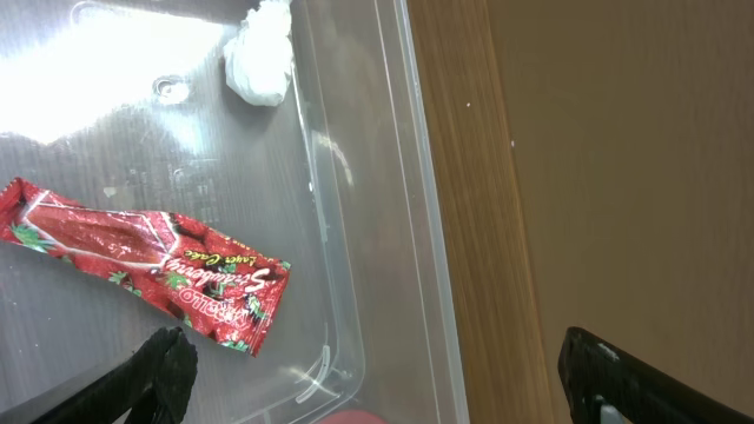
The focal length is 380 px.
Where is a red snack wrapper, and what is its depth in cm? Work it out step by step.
Position in the image: (153, 251)
Opposite edges: (122, 286), (157, 212)
Size in the image = √((157 - 122)² + (286 - 212)²) = 82 px
Physical size ≈ 3.9 cm
Distance from the camera = focal length × physical size / size in the image = 380 × 3.9 / 82 = 18.1 cm
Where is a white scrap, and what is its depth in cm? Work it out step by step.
Position in the image: (257, 52)
Opposite edges: (224, 53), (292, 53)
Size in the image = 292 - 224 = 68 px
Physical size ≈ 4.1 cm
Distance from the camera = focal length × physical size / size in the image = 380 × 4.1 / 68 = 22.9 cm
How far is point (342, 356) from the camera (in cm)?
26.6
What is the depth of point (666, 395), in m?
0.062
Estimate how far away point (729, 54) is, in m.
0.263
